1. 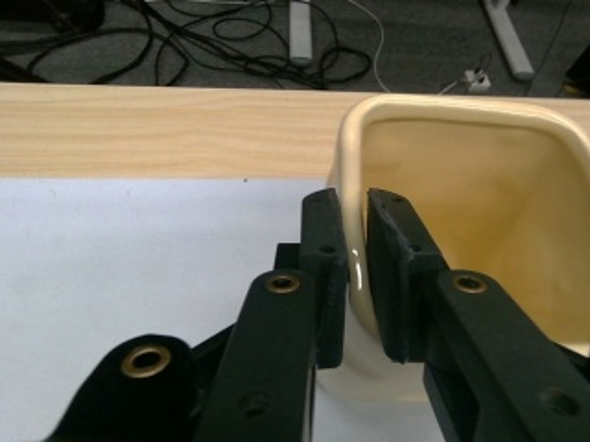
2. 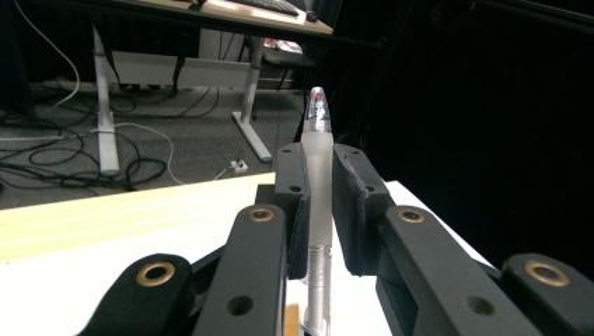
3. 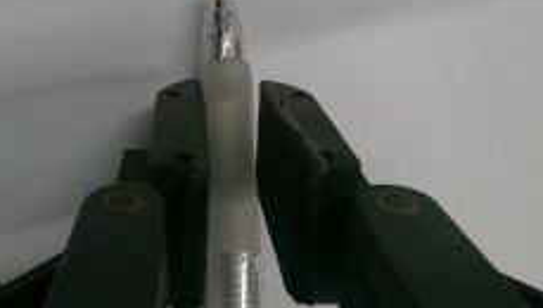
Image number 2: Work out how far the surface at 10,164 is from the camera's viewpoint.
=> The camera is 122.9 cm from the surface at 10,164.
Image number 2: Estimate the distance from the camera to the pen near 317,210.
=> Roughly 10.8 cm from the viewpoint.
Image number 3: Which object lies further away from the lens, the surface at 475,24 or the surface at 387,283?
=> The surface at 475,24 is farther.
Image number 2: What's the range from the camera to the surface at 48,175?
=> Roughly 123.0 cm.
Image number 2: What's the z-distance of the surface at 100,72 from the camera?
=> 135.2 cm or so.
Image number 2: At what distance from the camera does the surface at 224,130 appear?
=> About 180.1 cm from the camera.
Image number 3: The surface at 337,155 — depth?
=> 8.0 cm from the camera.
